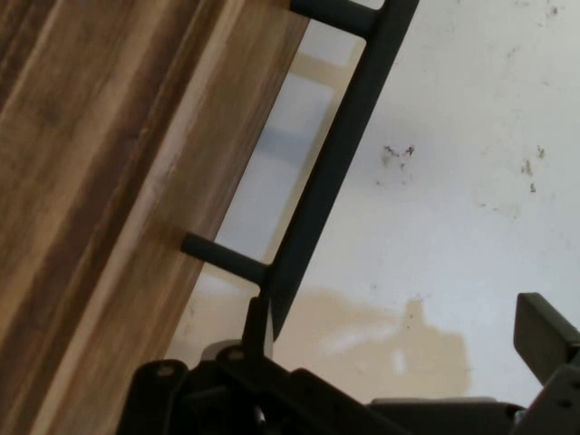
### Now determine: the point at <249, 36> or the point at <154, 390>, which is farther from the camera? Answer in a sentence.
I'd go with the point at <249, 36>.

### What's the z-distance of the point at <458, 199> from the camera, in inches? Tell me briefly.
Maybe 12.0 inches.

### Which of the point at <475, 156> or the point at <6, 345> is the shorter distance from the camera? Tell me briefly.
the point at <6, 345>

